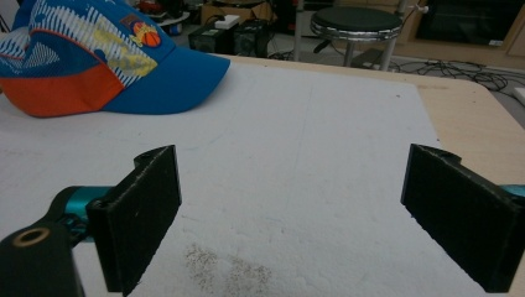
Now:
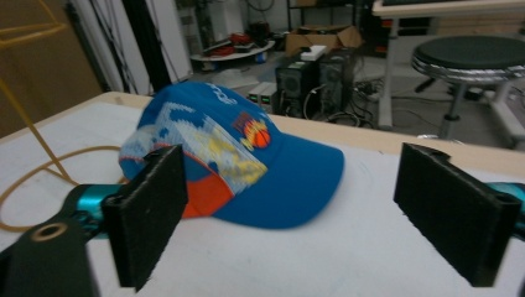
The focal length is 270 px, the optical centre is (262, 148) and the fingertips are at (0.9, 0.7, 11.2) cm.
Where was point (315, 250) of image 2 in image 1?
[199, 122]
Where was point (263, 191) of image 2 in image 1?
[153, 82]
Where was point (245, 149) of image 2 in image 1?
[134, 44]
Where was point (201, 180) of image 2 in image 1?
[88, 69]
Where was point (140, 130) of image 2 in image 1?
[14, 32]
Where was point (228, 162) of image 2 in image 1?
[116, 53]
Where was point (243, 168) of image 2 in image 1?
[132, 61]
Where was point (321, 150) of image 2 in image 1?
[209, 57]
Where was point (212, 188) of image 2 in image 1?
[100, 79]
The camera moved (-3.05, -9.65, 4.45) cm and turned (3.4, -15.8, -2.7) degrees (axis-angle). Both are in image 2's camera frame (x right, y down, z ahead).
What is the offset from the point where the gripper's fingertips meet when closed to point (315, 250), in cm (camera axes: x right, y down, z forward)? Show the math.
Same point in image 1: (199, 122)
Lens distortion: small
With the camera's turn undone = (199, 122) rotated by (-3.4, 15.8, 2.7) degrees = (276, 138)
Parallax in y = 138 − 250 = -112 px
Pixels from centre = 138 − 148 = -10 px
Depth = (focal length × move down − pixels from centre × move ahead) ÷ parallax = (270 × (-9.65) − (-10) × 4.45) ÷ (-112) = (-2605.5 − (-44.5)) ÷ (-112) = -2561 ÷ (-112) = 22.9 cm
Right of the camera = (x − centre x) × depth ÷ focal length = (315 − 262) × 22.9 ÷ 270 = 4.5 cm
Down from the camera = (y − centre y) × depth ÷ focal length = (250 − 148) × 22.9 ÷ 270 = 8.7 cm
From the fingertips = (right, down, depth) − fingertips = (4.5, 8.7, 22.9) − (0.9, 0.7, 11.2) = (3.6, 8.0, 11.7) cm
Between the fingers? no
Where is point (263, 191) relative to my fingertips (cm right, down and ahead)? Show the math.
Same point in image 1: (153, 82)
Lens distortion: small
With the camera's turn undone = (153, 82) rotated by (-3.4, 15.8, 2.7) degrees = (236, 100)
Parallax in y = 100 − 191 = -91 px
Pixels from centre = 100 − 148 = -48 px
Depth = (focal length × move down − pixels from centre × move ahead) ÷ parallax = (270 × (-9.65) − (-48) × 4.45) ÷ (-91) = (-2605.5 − (-213.6)) ÷ (-91) = -2391.9 ÷ (-91) = 26.3 cm
Right of the camera = (x − centre x) × depth ÷ focal length = (263 − 262) × 26.3 ÷ 270 = 0.1 cm
Down from the camera = (y − centre y) × depth ÷ focal length = (191 − 148) × 26.3 ÷ 270 = 4.2 cm
From the fingertips = (right, down, depth) − fingertips = (0.1, 4.2, 26.3) − (0.9, 0.7, 11.2) = (-0.8, 3.5, 15.1) cm
Between the fingers? no
